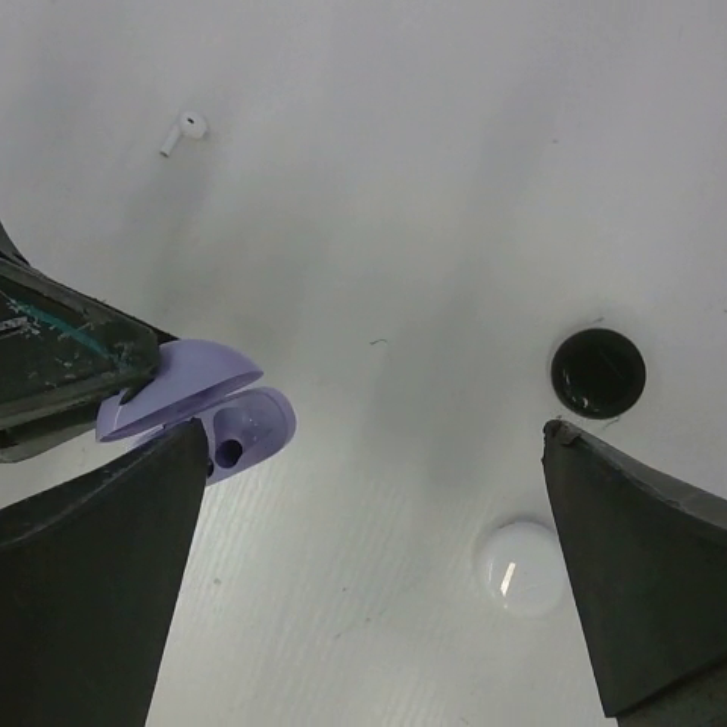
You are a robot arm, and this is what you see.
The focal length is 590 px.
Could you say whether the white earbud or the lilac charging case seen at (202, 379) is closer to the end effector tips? The lilac charging case
